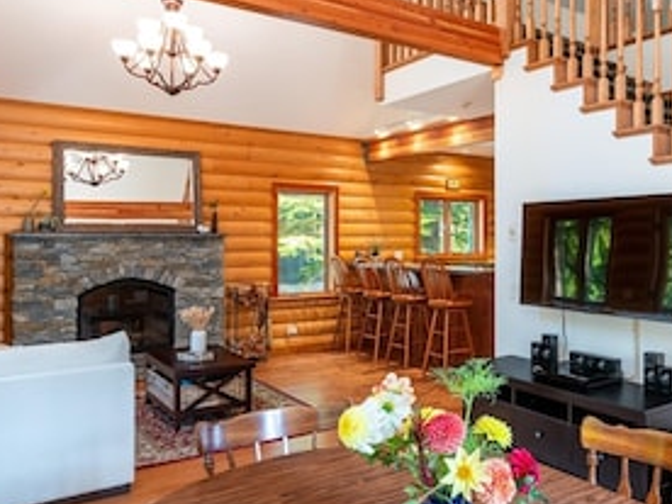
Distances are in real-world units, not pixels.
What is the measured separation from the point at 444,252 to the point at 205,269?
3.59m

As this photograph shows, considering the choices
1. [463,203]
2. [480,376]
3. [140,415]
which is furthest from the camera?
[463,203]

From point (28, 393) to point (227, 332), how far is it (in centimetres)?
427

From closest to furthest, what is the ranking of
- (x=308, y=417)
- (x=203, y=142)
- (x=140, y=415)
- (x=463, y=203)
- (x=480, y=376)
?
(x=480, y=376) < (x=308, y=417) < (x=140, y=415) < (x=203, y=142) < (x=463, y=203)

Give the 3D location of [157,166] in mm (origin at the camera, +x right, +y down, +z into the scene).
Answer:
(-1796, -917, 7433)

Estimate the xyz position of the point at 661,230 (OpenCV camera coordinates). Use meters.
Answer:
(1.68, -0.11, 3.08)

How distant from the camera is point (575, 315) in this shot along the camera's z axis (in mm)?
3833

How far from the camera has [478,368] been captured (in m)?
1.29

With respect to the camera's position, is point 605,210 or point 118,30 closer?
point 605,210

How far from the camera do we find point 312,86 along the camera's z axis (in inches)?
285

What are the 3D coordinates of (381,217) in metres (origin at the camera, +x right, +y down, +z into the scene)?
(0.66, -0.46, 8.72)

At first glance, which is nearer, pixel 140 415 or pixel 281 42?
pixel 140 415

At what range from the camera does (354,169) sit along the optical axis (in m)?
8.49

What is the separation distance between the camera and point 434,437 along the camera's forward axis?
117 cm

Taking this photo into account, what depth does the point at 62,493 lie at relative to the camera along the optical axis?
11.8ft

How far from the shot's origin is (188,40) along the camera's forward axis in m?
5.23

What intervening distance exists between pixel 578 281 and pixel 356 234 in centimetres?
508

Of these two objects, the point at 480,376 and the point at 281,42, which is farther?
the point at 281,42

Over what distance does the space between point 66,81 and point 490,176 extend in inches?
222

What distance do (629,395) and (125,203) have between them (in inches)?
224

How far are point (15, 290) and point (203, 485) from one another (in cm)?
564

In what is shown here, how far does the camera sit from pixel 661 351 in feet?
10.6

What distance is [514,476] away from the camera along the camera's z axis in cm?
118
